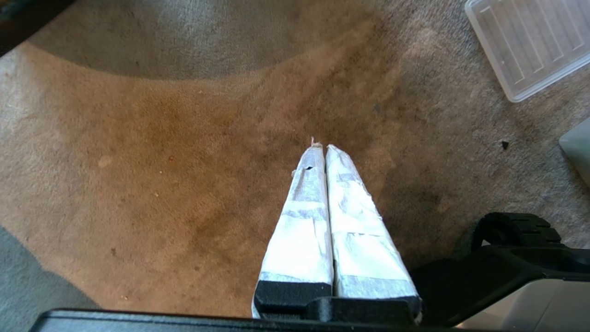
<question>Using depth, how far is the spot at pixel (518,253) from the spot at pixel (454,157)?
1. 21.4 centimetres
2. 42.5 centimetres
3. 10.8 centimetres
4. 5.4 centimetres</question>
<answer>1</answer>
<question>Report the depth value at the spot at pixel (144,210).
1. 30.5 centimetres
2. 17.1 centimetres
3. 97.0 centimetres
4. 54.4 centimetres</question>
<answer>4</answer>
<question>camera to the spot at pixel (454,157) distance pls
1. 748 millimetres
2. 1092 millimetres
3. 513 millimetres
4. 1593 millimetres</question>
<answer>3</answer>
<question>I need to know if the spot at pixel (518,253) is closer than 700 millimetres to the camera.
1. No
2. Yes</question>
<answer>2</answer>
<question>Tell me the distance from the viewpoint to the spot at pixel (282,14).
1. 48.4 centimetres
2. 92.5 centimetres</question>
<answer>1</answer>
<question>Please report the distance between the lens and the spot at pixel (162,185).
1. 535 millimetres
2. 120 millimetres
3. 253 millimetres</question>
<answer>1</answer>
